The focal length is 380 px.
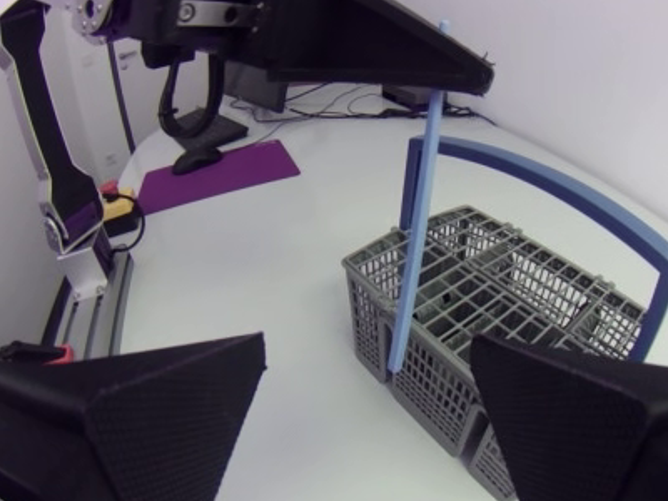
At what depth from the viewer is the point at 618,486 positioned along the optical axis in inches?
1.40

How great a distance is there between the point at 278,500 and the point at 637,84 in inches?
32.35

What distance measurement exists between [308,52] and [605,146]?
2.451 feet

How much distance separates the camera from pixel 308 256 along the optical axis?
1.694ft

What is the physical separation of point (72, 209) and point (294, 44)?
0.399 m

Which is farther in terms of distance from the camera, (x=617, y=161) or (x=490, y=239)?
(x=617, y=161)

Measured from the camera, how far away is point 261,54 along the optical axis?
0.422ft

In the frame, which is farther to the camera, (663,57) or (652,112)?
(652,112)

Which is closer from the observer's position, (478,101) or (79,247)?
(79,247)

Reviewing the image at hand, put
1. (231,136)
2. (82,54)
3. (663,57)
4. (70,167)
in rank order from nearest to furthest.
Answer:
(70,167), (663,57), (231,136), (82,54)

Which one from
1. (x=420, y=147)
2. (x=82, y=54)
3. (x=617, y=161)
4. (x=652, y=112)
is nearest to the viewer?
(x=420, y=147)

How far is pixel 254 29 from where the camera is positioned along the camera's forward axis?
0.412 ft

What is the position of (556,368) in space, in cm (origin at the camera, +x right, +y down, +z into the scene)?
(4.0, 2.2, 5.8)

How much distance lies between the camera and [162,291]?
482 millimetres

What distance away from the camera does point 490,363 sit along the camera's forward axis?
89 millimetres

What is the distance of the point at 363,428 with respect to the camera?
0.303m

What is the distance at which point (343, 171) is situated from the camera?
742 mm

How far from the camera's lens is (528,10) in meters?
0.671

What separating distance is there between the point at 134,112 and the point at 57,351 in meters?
2.692

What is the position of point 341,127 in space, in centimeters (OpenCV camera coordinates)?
(1.6, -32.6, 97.4)

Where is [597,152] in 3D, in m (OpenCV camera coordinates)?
(0.546, -0.206, 0.638)

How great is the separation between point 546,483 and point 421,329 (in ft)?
0.583

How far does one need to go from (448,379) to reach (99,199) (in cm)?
44.9
